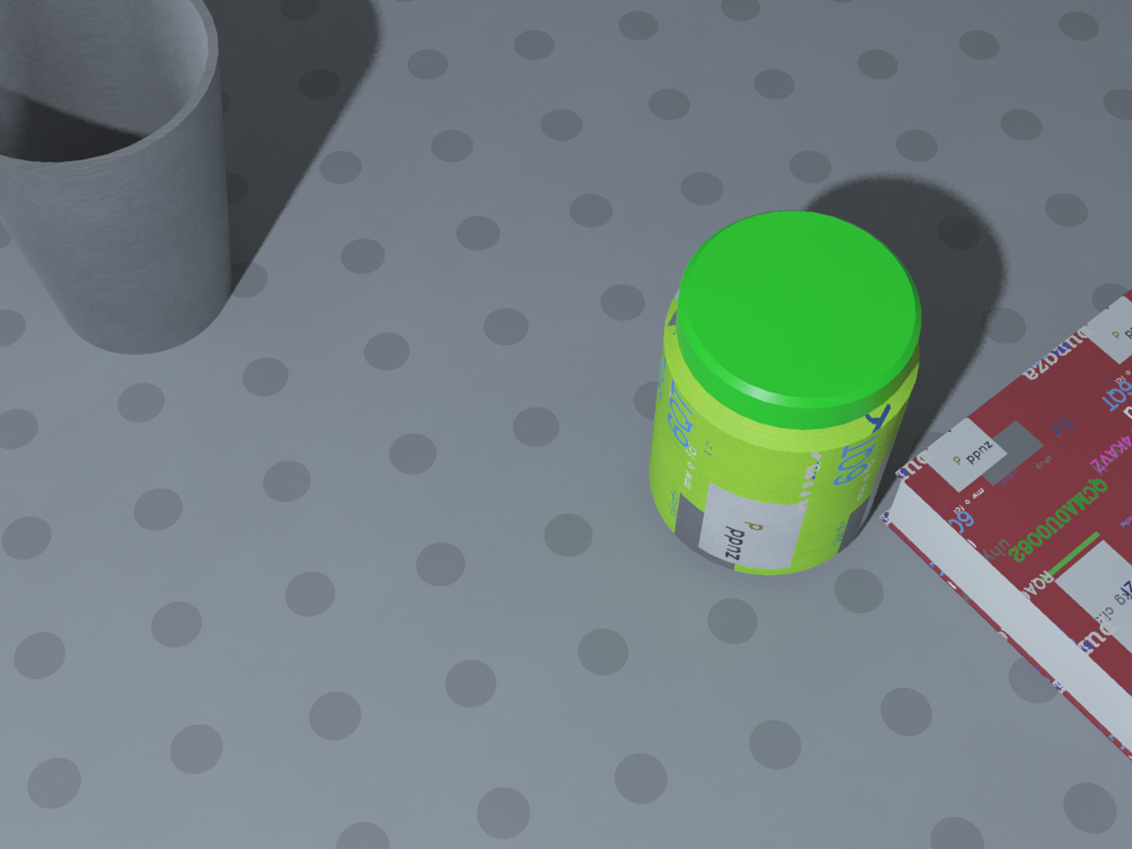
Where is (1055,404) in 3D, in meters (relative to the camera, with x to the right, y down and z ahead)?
(0.154, -0.006, 0.536)

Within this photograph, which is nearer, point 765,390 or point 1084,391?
point 765,390

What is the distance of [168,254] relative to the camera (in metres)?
0.529

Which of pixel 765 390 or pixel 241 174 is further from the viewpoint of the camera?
pixel 241 174

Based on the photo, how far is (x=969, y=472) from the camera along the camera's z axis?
0.522 meters

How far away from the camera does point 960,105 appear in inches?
25.18

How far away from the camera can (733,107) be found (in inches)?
25.10

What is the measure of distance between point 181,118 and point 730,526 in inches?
7.83

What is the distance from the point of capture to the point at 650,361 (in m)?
0.577

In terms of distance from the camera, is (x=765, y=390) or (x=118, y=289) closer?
(x=765, y=390)

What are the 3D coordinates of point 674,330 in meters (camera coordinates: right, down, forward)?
(0.031, -0.027, 0.482)

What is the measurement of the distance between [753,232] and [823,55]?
0.199 meters

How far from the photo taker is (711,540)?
0.520 metres

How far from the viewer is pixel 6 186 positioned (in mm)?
487

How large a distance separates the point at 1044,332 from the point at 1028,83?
11.5cm

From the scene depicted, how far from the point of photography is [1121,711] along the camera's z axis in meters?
0.498

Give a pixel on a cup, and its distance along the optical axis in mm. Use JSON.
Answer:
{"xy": [137, 203], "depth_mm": 498}

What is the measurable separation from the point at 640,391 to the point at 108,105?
200mm
